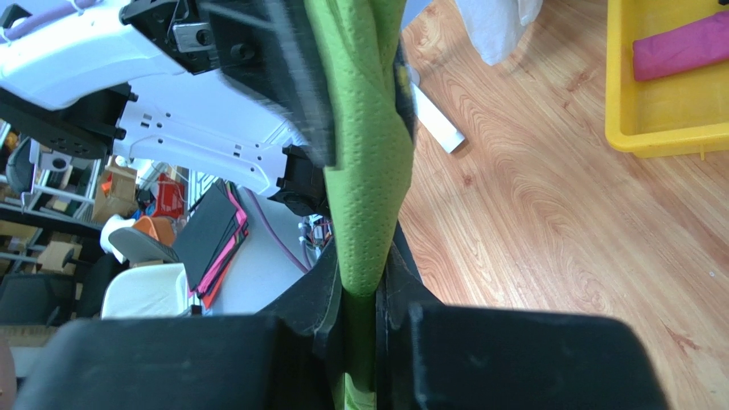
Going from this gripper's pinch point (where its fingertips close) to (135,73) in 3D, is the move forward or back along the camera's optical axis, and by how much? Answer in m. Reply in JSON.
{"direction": "forward", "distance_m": 0.143}

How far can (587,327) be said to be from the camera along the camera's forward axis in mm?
33

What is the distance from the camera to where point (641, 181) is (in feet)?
1.152

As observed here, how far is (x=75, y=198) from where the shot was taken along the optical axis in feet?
12.309

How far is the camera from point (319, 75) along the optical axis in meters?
0.079

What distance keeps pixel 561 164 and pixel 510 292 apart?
0.155 metres

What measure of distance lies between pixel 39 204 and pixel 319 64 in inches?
201.41

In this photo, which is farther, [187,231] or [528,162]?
[187,231]

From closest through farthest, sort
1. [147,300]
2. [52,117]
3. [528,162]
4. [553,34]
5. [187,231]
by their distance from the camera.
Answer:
1. [52,117]
2. [528,162]
3. [553,34]
4. [187,231]
5. [147,300]

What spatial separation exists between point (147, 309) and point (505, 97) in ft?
4.858

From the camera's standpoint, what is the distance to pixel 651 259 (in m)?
0.328

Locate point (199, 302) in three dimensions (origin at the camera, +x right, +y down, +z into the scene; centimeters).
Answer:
(-36.9, 22.7, 83.8)

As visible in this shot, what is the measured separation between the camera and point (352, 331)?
0.321 ft

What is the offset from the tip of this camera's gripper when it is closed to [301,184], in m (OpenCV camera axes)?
(-0.080, -0.043, 0.359)

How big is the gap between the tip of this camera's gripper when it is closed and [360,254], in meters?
0.058

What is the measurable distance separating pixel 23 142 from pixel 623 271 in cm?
89.8

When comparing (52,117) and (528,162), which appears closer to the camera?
(52,117)

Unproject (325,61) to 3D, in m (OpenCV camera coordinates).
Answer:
(-0.007, -0.029, 0.076)

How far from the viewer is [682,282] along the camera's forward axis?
310 mm

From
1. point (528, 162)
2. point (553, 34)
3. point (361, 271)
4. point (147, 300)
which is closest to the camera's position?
point (361, 271)

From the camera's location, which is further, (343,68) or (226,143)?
(226,143)

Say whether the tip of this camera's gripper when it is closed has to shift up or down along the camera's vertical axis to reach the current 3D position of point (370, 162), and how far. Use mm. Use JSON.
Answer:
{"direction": "up", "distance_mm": 26}

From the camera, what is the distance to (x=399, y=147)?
82 mm

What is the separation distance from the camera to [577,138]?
405mm

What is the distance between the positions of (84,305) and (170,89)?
11.248 ft

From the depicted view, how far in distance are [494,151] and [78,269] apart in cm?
409.9

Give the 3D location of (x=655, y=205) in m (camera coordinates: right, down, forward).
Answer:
(0.275, 0.002, 0.338)
